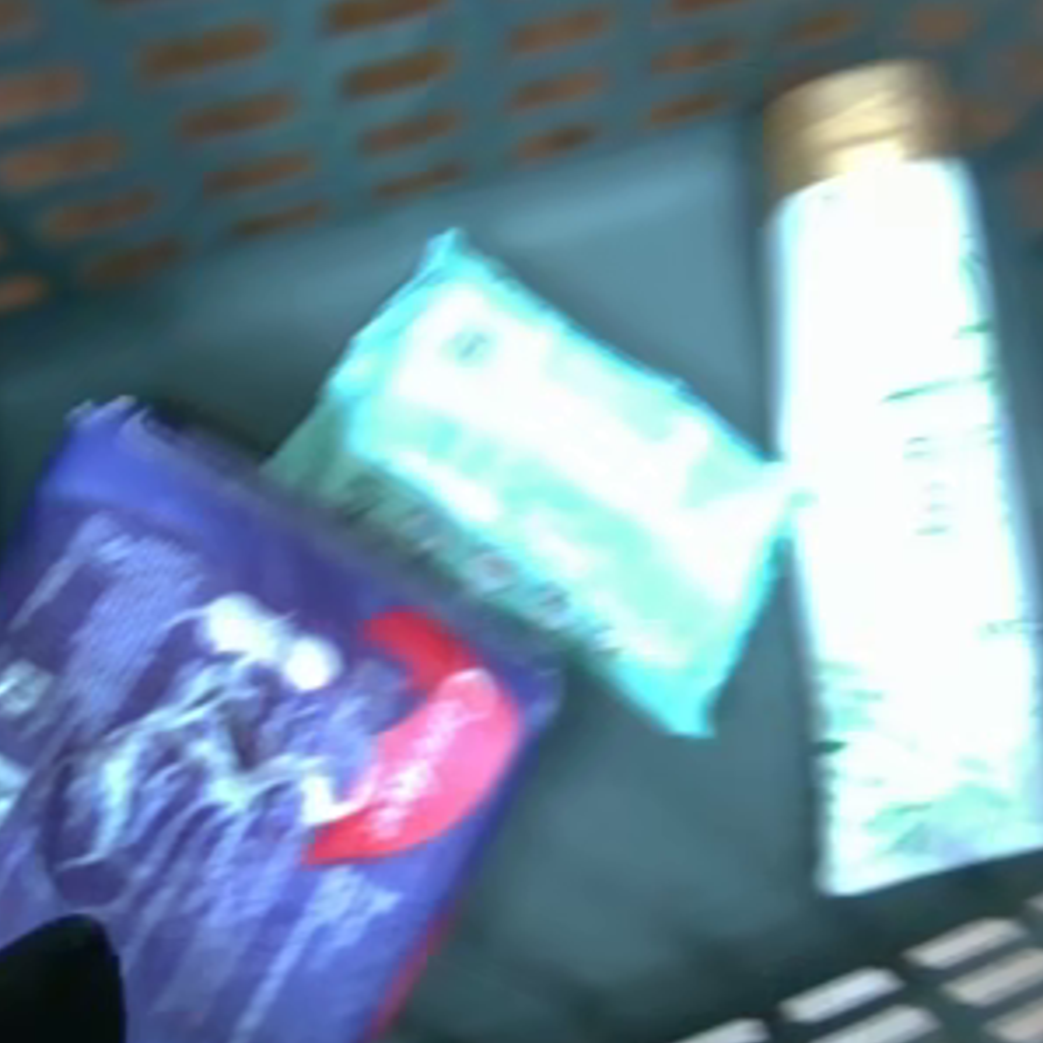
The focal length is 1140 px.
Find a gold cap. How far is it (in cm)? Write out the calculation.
Pixel: (866, 117)
Opposite edges: (769, 144), (945, 99)
Apparent size = sqrt((945 - 769)**2 + (144 - 99)**2) = 182 px
True size ~ 4.6 cm
Depth = focal length * true size / apparent size = 1140 * 4.6 / 182 = 28.8 cm
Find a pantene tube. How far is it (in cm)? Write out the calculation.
Pixel: (925, 631)
Opposite edges: (824, 80), (950, 864)
Apparent size = sqrt((950 - 824)**2 + (864 - 80)**2) = 794 px
True size ~ 20.9 cm
Depth = focal length * true size / apparent size = 1140 * 20.9 / 794 = 30.0 cm
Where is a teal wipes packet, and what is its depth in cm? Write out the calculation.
Pixel: (516, 456)
Opposite edges: (352, 346), (754, 614)
Apparent size = sqrt((754 - 352)**2 + (614 - 346)**2) = 483 px
True size ~ 12.6 cm
Depth = focal length * true size / apparent size = 1140 * 12.6 / 483 = 29.7 cm
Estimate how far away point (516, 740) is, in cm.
25.4
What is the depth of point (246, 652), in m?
0.238
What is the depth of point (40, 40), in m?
0.195
